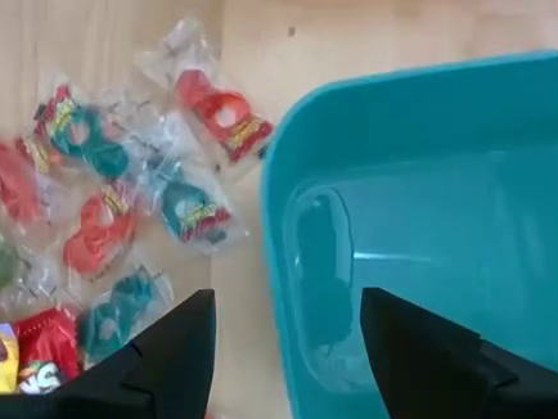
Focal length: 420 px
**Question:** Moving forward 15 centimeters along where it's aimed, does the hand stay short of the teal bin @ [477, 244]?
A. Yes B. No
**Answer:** B. No

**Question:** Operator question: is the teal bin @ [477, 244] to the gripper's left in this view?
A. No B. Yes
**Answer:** A. No

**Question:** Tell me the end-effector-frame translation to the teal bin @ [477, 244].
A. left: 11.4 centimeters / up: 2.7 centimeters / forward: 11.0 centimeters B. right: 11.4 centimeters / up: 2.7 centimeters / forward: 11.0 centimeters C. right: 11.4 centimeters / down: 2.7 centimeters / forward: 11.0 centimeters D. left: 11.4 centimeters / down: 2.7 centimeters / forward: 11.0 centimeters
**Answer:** C. right: 11.4 centimeters / down: 2.7 centimeters / forward: 11.0 centimeters

